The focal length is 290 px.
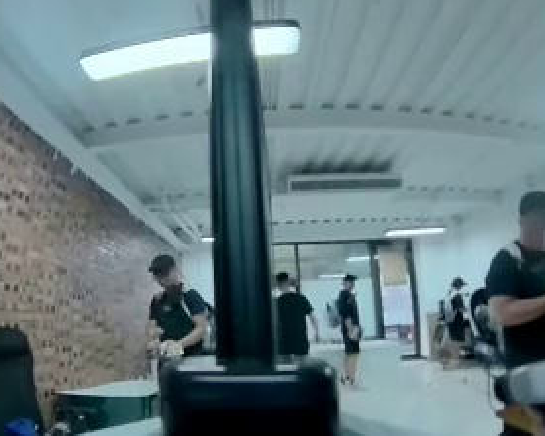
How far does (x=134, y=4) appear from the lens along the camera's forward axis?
1.259 metres

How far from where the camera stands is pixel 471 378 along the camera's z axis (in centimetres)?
290.6

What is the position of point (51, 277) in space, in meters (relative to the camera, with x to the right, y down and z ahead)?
(-1.363, 0.332, 1.497)

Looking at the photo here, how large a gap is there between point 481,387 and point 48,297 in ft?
12.766

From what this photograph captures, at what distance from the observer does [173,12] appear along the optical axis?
1.359 meters

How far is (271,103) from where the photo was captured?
2.138 m

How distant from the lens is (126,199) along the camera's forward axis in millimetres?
2623

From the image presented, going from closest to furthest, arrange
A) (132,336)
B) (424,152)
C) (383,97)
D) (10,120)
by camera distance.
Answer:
(10,120) → (383,97) → (132,336) → (424,152)

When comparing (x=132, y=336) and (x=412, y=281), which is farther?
(x=412, y=281)

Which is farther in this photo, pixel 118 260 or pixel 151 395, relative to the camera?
pixel 118 260

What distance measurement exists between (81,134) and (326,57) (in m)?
1.884

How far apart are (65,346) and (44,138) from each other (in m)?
1.371

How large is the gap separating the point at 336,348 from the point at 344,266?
3.707 feet

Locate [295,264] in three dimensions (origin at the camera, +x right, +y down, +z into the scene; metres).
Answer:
(0.316, 0.624, 4.019)

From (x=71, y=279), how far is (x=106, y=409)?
95.5cm

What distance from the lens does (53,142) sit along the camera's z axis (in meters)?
1.630

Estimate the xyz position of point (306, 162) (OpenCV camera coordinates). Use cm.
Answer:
(33.5, -54.6, 292.1)

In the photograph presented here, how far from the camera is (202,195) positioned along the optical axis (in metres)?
3.345

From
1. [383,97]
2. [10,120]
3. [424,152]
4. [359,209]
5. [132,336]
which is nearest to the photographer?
[10,120]

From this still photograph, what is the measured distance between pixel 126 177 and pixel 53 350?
185.9 centimetres

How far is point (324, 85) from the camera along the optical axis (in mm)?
2016

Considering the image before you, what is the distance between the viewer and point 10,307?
1127mm

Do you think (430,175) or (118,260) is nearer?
(118,260)
